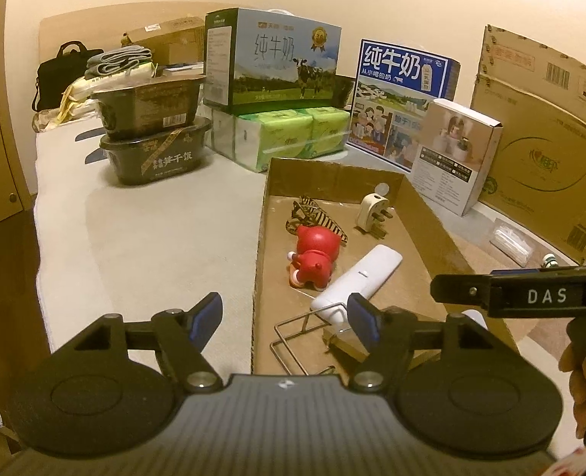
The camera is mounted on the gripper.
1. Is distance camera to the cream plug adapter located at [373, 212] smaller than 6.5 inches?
No.
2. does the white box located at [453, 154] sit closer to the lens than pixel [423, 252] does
No.
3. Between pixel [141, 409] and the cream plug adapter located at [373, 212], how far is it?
Roughly 13.9 inches.
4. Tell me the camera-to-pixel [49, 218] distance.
Roughly 12.9 inches.
